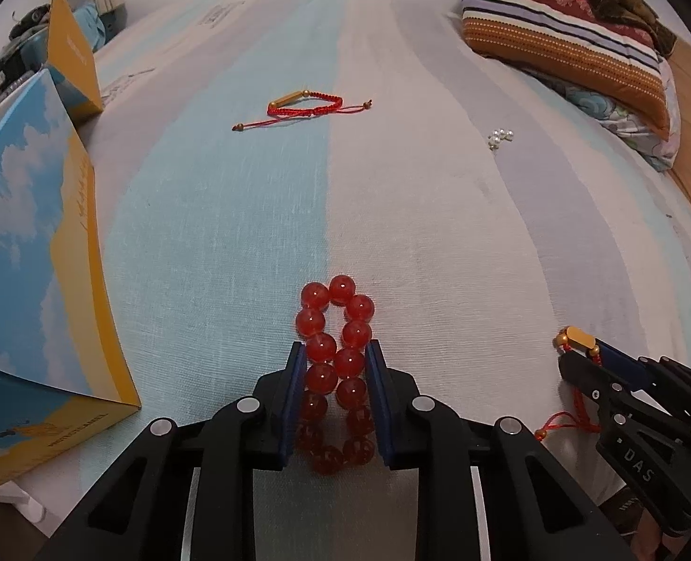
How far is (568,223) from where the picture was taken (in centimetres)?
19.8

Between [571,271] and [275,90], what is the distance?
323 mm

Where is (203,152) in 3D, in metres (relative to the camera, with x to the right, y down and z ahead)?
(-0.109, -0.100, 0.189)

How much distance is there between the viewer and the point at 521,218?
188 mm

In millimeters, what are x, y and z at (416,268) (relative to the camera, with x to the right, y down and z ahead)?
(40, -7, 157)

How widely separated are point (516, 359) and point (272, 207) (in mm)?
168

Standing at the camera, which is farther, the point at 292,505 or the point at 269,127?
the point at 269,127

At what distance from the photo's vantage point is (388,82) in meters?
0.289

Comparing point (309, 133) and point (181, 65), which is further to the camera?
point (181, 65)

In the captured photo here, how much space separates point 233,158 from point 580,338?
0.269 meters

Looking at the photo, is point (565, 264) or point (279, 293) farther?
point (565, 264)

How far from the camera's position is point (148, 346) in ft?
0.400

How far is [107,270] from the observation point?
137mm

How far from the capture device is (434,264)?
0.523 feet

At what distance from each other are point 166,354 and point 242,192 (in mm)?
108

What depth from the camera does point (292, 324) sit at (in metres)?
0.136

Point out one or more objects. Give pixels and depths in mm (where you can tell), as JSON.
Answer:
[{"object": "bed", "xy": [431, 199], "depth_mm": 184}, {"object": "sky-printed box", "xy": [21, 256]}, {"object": "striped cushion", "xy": [568, 44]}, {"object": "red bead bracelet", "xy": [337, 350]}]

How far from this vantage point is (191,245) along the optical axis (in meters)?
0.150
